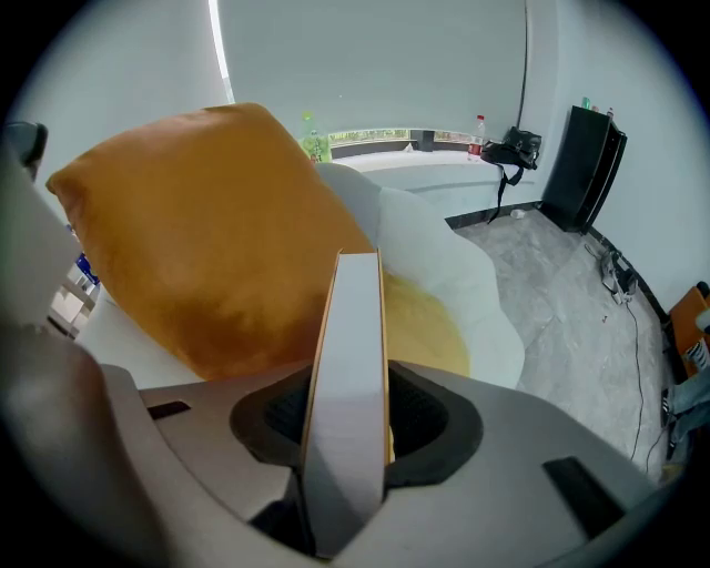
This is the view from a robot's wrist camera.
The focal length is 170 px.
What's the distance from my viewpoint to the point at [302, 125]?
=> 47.5 centimetres from the camera.
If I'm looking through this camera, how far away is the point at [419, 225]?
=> That's 42.2 centimetres.
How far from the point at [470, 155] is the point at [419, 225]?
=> I get 62.5 centimetres.
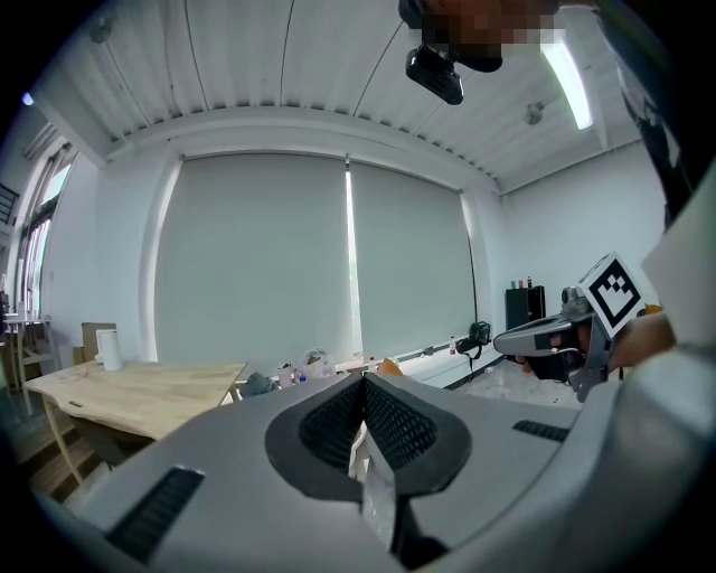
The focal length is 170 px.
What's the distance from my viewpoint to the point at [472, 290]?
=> 206.1 centimetres from the camera.
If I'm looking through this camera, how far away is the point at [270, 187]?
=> That's 127.2 centimetres.
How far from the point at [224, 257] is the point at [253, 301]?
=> I get 43.6 centimetres.
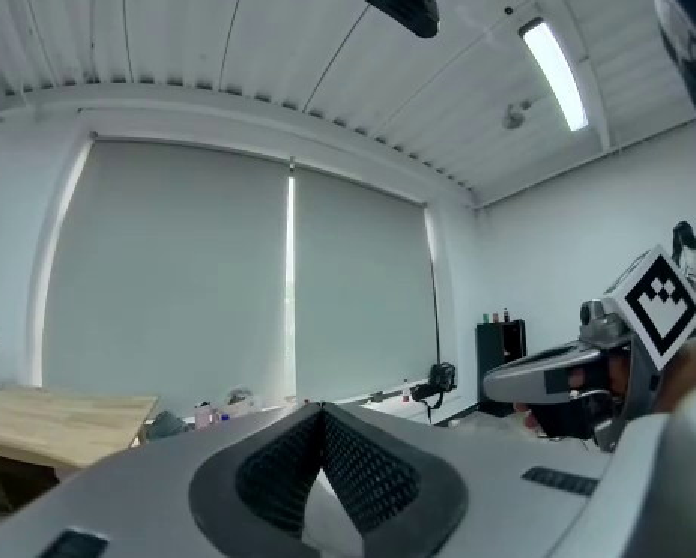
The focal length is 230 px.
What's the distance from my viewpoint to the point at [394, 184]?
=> 241.3 centimetres from the camera.
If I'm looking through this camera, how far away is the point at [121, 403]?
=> That's 65.6 centimetres.
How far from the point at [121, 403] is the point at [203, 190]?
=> I get 152.1 centimetres.
